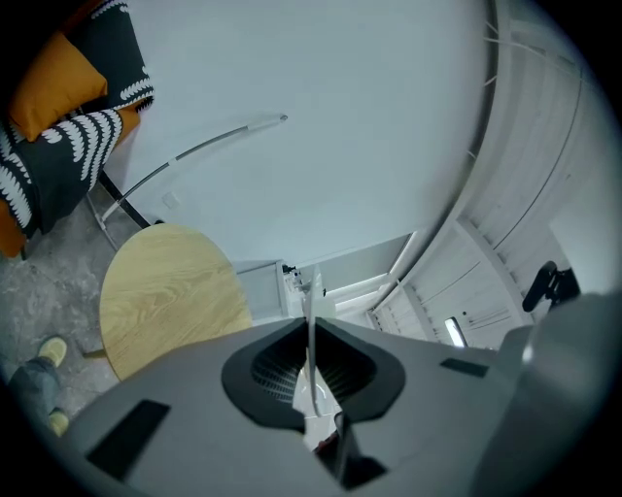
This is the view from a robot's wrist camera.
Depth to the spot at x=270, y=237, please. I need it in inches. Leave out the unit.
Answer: 40.5
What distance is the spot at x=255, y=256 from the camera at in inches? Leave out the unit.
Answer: 44.8
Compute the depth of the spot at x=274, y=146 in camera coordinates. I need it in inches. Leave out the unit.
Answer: 23.1
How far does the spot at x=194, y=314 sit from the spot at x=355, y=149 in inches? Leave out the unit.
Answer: 38.6
